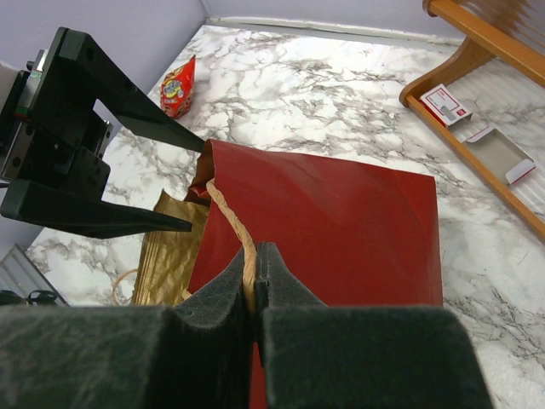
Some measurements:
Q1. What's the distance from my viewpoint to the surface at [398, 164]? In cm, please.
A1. Approximately 49.3 cm.

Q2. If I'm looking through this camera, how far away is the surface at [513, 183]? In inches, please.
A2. Approximately 16.4 in.

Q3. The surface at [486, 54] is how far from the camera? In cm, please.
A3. Approximately 49.4 cm.

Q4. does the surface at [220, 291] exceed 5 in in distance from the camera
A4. No.

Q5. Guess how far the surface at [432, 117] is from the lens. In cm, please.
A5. Approximately 47.6 cm.

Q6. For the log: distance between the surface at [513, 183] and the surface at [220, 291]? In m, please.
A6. Approximately 0.456 m.

